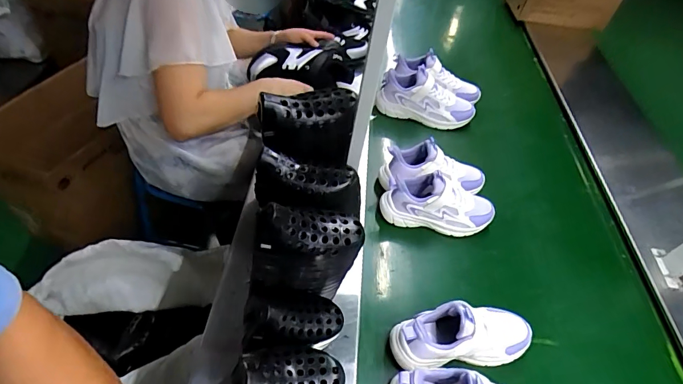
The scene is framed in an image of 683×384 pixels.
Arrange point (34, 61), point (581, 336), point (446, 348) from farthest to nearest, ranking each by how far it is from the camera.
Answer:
point (34, 61), point (581, 336), point (446, 348)

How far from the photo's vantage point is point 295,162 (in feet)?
1.85

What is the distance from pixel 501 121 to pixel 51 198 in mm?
1352

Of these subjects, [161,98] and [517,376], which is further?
[161,98]

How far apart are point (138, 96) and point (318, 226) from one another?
56.4cm

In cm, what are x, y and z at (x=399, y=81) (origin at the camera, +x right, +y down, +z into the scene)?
(15.6, -29.5, 106.0)

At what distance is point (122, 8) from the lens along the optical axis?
720 millimetres

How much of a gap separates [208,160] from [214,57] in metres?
0.28

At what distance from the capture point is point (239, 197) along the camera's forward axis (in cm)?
112.3

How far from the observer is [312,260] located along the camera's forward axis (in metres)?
0.51

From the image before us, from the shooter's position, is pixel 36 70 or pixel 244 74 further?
pixel 36 70

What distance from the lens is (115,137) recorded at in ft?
4.13

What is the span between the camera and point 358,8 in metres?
1.14

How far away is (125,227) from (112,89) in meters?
0.60

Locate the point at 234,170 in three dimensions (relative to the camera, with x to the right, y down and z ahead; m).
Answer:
(-0.280, -0.057, 1.037)

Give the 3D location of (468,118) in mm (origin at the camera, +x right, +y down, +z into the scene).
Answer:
(335, -194, 1041)

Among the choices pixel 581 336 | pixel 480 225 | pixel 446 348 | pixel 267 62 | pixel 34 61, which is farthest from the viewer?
pixel 34 61

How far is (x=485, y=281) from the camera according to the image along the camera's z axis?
2.486ft

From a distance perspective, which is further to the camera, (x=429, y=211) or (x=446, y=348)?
(x=429, y=211)

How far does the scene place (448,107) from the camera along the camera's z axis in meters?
1.03

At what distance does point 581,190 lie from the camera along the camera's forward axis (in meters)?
0.95

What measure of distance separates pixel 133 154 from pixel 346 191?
2.286ft

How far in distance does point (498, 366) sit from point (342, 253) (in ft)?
1.16
